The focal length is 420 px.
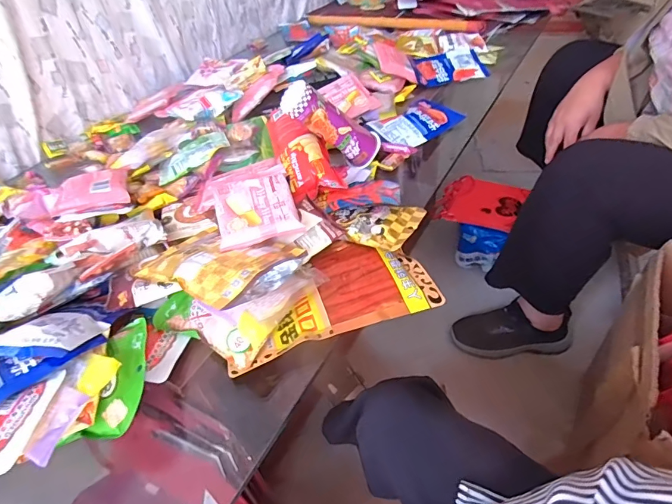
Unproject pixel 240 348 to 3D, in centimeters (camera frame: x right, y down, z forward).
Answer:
(-10.8, 10.9, 47.2)

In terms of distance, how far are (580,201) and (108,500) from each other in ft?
3.317

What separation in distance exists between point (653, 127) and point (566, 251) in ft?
0.750

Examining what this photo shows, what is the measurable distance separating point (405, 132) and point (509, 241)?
0.284m

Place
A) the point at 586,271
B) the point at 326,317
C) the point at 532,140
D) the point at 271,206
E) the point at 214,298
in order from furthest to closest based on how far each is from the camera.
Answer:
the point at 532,140 > the point at 586,271 > the point at 271,206 > the point at 326,317 > the point at 214,298

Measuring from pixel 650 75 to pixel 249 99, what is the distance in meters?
0.715

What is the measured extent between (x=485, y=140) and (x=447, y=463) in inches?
48.91

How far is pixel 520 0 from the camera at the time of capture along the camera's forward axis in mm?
1030

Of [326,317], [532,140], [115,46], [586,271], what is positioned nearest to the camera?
[326,317]

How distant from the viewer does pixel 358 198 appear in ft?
1.970

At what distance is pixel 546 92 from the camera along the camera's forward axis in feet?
3.155

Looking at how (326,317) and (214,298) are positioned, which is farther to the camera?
(326,317)

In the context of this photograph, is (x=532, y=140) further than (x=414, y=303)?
Yes

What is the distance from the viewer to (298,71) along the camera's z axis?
0.864 metres

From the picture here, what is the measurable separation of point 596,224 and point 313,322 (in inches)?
20.16

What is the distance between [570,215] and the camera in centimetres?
70.8

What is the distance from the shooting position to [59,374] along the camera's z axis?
0.415m

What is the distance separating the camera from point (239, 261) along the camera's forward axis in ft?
1.569

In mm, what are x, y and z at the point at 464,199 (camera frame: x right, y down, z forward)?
(329, -134, 1075)

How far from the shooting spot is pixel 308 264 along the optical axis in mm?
547

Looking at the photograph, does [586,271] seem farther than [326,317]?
Yes

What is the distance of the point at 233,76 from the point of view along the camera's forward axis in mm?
910

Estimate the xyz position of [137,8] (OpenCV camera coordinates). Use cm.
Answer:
(-43.5, -53.4, 91.8)
